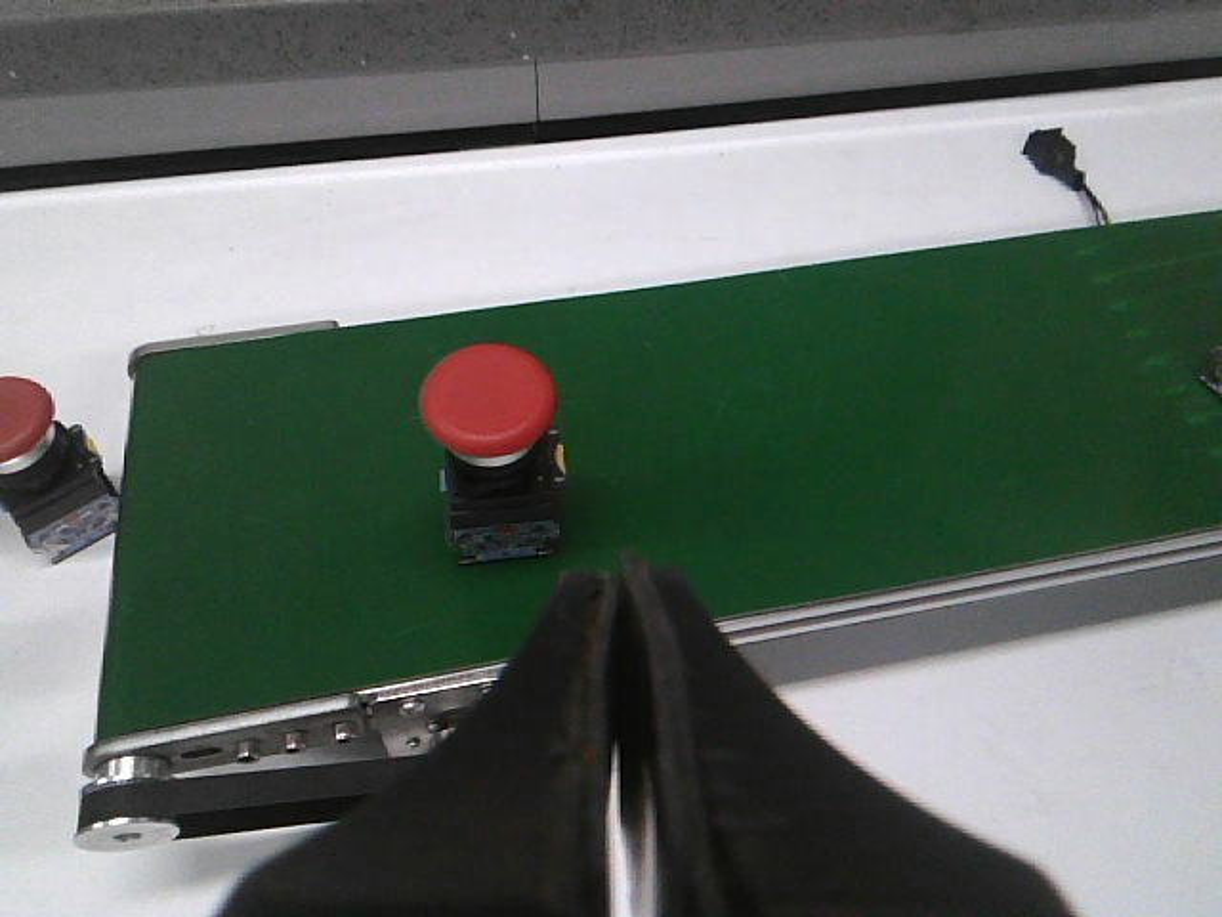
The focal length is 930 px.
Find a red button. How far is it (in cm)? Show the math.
Position in the image: (489, 404)
Edge pixels: (444, 446), (533, 357)
Size in the image = √((533 − 444)² + (446 − 357)²) = 126 px
Real size ≈ 3.7 cm
Distance from the camera = focal length × real size ÷ size in the image = 930 × 3.7 ÷ 126 = 27.3 cm
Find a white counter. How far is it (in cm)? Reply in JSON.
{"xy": [571, 213], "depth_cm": 51.0}
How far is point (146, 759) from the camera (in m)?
0.275
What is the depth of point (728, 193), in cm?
52.3
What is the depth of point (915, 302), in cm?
38.8
